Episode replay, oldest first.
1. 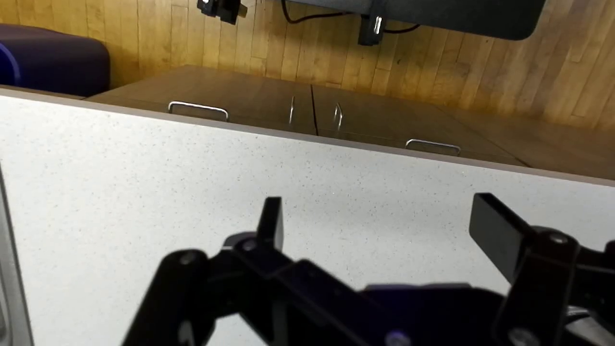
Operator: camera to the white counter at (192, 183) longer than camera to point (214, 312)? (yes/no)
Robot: Yes.
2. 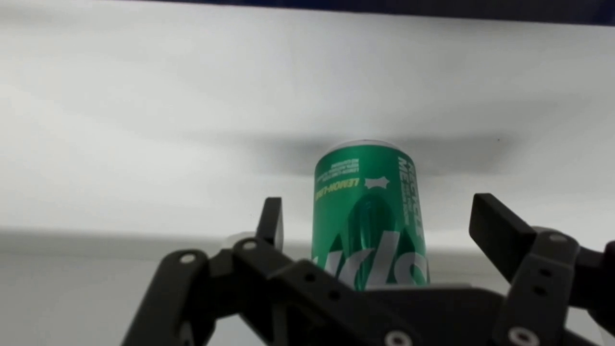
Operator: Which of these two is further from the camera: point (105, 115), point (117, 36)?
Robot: point (105, 115)
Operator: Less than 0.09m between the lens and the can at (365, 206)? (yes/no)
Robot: No.
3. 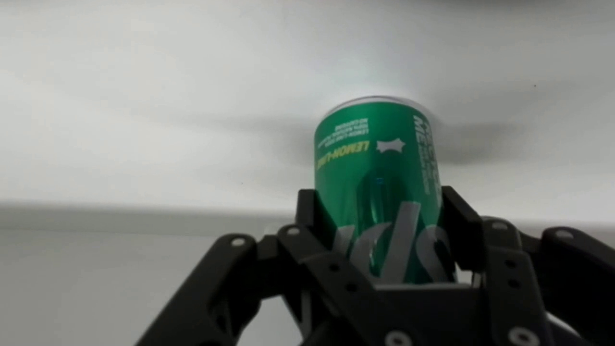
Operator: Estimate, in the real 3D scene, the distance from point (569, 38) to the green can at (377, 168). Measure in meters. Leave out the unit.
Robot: 0.084
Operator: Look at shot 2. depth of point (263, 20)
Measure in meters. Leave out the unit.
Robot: 0.130
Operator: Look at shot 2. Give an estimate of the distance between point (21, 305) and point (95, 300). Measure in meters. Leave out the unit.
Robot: 0.074
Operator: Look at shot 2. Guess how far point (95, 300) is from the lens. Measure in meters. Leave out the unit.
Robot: 0.361
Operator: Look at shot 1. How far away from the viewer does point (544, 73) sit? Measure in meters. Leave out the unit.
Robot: 1.494
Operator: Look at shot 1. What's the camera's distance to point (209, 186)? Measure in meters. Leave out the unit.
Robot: 0.549
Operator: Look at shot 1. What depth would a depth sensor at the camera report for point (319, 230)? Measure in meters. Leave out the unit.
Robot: 0.582
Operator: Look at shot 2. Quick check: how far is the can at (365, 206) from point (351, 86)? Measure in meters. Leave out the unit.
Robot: 0.059
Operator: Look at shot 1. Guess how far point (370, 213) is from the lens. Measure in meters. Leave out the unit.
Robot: 0.571
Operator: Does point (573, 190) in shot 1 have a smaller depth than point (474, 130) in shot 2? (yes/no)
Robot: No.
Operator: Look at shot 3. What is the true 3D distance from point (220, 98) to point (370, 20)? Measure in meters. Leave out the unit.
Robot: 0.077
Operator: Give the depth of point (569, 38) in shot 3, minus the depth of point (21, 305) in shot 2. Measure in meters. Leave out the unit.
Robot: -0.230
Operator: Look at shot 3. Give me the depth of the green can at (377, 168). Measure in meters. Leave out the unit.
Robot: 0.139
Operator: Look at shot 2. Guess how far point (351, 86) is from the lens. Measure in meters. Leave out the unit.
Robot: 0.156
